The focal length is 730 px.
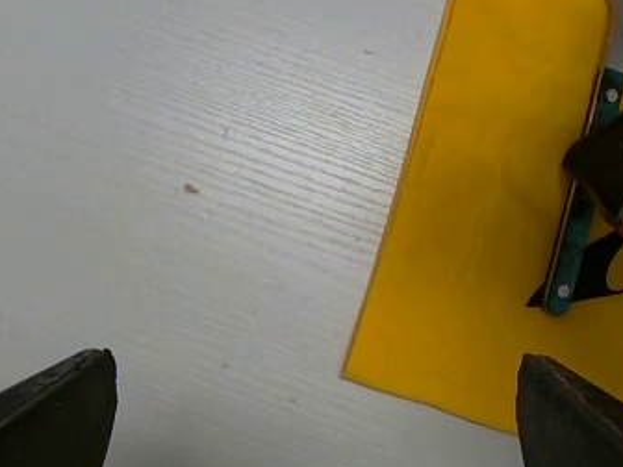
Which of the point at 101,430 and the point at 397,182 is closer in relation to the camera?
the point at 101,430

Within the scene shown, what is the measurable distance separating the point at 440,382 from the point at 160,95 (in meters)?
0.179

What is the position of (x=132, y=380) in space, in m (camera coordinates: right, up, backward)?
(-0.078, -0.065, -0.317)

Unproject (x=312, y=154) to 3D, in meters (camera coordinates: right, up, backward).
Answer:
(0.001, 0.035, -0.331)

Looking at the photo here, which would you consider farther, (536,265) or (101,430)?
(536,265)

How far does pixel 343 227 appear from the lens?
1.082 feet

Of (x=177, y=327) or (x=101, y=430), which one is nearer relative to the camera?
(x=101, y=430)

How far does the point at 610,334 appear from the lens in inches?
13.18

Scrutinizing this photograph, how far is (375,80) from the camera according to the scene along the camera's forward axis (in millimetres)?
336

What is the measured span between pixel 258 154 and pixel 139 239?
0.064m

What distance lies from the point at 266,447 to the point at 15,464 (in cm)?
22.5

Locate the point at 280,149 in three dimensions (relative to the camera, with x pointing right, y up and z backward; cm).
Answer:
(-1.3, 3.7, -33.0)

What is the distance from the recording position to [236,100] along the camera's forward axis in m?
0.331

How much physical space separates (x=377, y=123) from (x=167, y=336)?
134 millimetres

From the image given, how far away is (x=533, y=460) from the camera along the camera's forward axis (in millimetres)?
131

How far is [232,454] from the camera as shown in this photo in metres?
0.318

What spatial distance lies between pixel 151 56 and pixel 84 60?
2.9cm

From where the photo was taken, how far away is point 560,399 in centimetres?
11.6

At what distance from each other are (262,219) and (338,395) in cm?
8.6

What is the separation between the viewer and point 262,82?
332 mm

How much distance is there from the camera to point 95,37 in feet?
1.076
